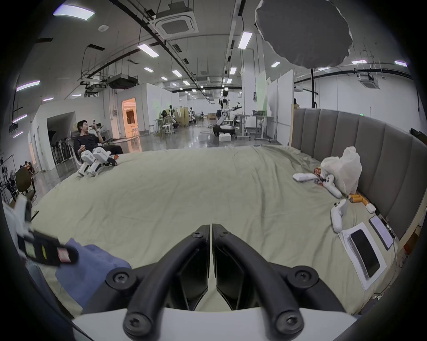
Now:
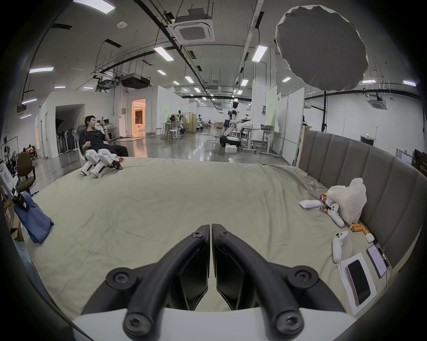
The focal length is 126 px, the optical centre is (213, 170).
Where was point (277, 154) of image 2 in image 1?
[272, 139]
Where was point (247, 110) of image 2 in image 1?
[239, 98]
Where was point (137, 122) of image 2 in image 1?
[129, 122]
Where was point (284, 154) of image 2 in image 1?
[278, 138]
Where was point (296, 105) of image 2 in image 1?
[286, 87]
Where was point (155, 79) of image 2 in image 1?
[143, 77]
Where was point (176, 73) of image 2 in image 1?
[163, 68]
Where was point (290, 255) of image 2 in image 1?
[285, 225]
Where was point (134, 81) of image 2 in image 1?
[122, 82]
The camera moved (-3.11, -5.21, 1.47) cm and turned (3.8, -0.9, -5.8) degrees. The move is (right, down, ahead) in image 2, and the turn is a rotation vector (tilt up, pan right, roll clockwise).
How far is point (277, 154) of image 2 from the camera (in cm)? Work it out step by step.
Match in image 1: (272, 139)
Lens distortion: too large to triangulate
Estimated depth ≈ 334.9 cm
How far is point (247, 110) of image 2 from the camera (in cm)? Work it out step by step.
Match in image 1: (239, 98)
Lens distortion: too large to triangulate
Estimated depth ≈ 625.1 cm
